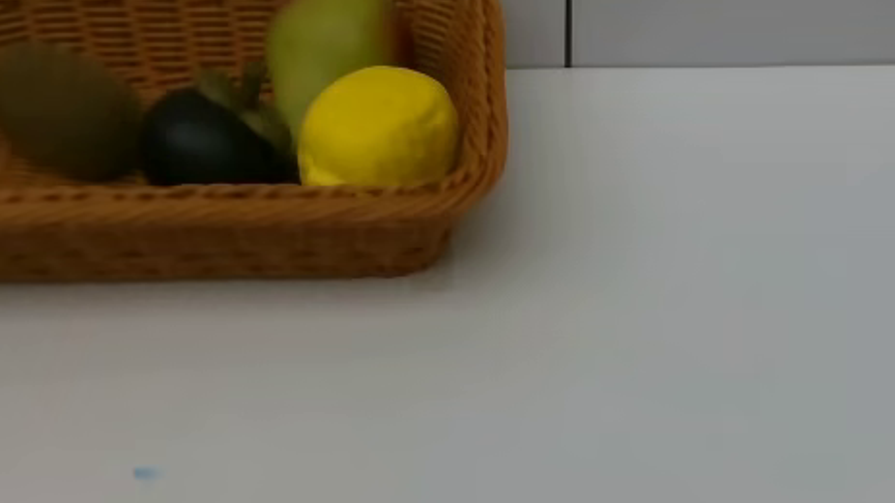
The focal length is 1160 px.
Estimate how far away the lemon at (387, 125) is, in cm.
50.1
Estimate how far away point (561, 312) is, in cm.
53.4
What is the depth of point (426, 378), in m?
0.503
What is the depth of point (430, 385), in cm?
50.0
